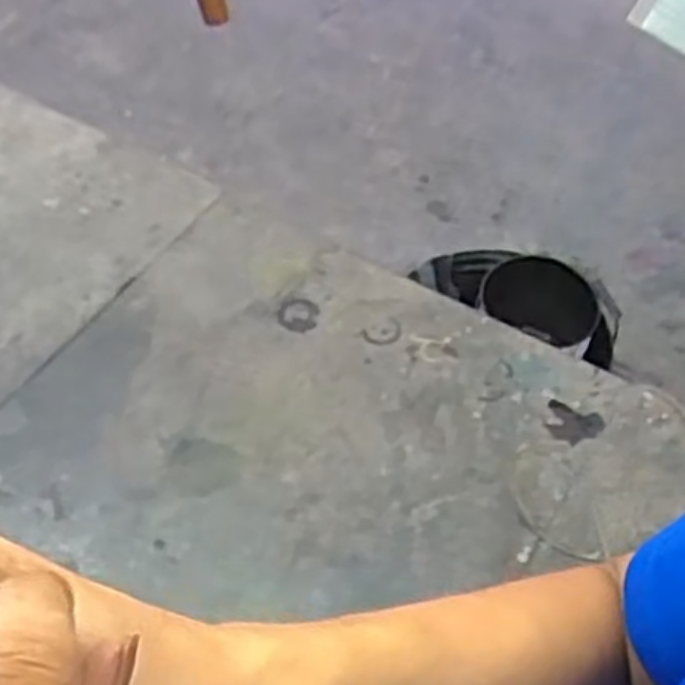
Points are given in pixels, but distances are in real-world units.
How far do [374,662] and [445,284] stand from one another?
2223mm

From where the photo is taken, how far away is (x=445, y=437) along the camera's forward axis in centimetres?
181.4

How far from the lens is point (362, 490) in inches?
69.25

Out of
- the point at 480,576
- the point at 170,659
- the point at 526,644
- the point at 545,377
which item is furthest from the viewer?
the point at 545,377

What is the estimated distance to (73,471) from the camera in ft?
5.915

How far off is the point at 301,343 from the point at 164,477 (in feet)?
1.280

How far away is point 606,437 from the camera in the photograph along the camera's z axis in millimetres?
1803

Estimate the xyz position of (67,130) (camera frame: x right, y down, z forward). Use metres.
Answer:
(-0.627, -0.482, 2.385)

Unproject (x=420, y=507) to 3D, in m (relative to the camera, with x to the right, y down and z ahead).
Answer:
(0.141, 0.298, 1.739)

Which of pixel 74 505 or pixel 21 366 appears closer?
pixel 74 505

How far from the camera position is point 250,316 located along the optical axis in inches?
79.98

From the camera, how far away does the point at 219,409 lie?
189.4 cm

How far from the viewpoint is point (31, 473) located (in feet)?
6.129

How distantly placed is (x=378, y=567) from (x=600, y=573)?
129.1 cm

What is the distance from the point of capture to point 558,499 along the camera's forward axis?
1.727 meters

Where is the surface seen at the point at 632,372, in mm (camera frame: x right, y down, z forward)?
(805, 86, 2644)

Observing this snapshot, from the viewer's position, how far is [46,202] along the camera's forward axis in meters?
2.264

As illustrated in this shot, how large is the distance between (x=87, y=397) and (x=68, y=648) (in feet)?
5.846

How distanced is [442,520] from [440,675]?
55.25 inches

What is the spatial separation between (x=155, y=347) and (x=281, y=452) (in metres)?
0.367

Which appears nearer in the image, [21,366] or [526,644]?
[526,644]

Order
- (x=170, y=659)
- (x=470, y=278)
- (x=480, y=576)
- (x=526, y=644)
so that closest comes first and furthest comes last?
(x=170, y=659), (x=526, y=644), (x=480, y=576), (x=470, y=278)

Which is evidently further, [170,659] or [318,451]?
[318,451]
